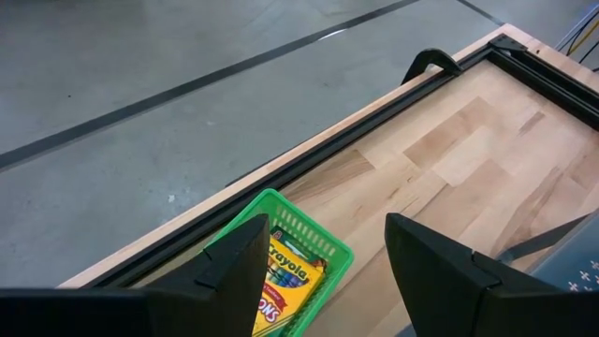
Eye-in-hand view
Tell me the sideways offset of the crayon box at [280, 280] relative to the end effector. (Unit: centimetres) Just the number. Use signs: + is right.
-3.1

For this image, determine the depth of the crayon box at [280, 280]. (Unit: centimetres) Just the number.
29.0

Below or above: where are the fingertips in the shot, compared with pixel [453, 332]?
above

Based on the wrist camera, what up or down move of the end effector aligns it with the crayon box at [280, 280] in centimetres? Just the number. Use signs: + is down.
14.2

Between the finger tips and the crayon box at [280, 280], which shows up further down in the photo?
the crayon box at [280, 280]

